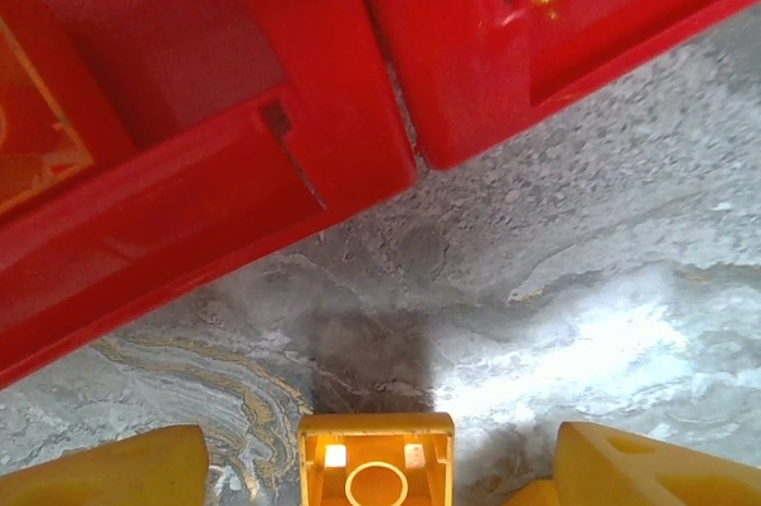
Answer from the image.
Q: If the robot turned its wrist camera as little as possible so that the tray at column 214, row 203 ended up dead centre, would it turn right or left?
A) right
B) left
A: B
Q: For a narrow frame that holds only half the photo, left or right, which half should go in so the part of the tray at column 214, row 203 is excluded?
A) left
B) right
A: B
